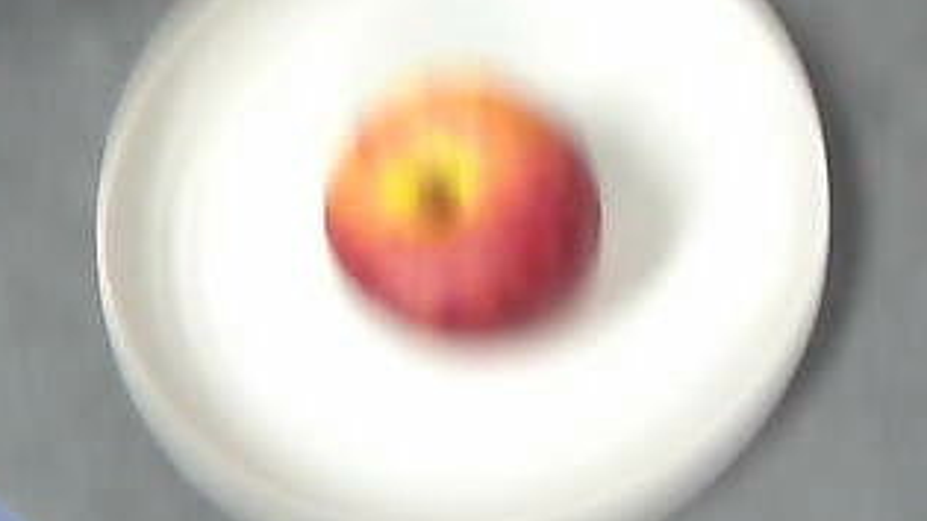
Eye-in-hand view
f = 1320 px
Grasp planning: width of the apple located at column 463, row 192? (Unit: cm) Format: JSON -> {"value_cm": 7}
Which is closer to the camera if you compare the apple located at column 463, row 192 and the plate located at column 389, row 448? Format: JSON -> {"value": "apple"}
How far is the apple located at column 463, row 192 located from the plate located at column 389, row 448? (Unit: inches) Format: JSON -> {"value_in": 3}
